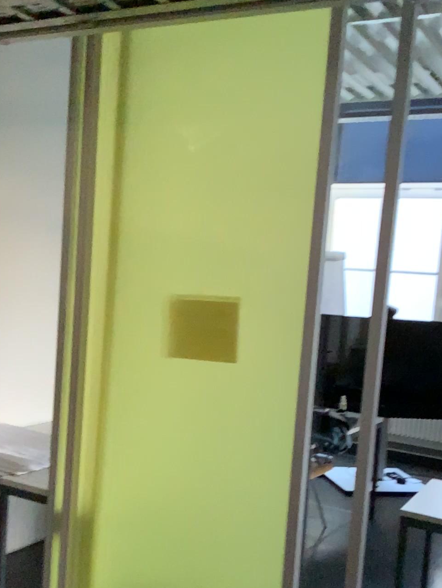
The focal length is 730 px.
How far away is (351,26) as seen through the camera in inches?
86.8

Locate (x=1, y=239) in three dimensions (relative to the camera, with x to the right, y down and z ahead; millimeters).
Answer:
(-1183, -293, 3959)

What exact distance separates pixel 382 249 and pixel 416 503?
1.48 meters

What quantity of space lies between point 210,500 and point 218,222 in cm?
95

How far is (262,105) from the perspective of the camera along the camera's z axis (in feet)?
7.85

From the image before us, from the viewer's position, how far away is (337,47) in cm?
201

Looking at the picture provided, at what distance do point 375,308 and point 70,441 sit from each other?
50.2 inches

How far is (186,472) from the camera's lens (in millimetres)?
2516

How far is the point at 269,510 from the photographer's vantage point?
7.71ft

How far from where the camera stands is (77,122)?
2707mm

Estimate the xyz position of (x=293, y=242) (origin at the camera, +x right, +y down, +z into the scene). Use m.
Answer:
(0.23, -0.16, 2.34)

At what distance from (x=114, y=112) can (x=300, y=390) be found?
3.99 feet

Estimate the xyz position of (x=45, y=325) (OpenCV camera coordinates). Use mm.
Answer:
(-1045, 187, 4357)

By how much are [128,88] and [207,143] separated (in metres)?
0.40

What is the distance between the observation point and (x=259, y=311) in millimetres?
2385

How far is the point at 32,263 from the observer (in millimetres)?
4253

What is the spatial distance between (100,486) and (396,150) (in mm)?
1596

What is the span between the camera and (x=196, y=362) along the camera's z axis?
98.4 inches
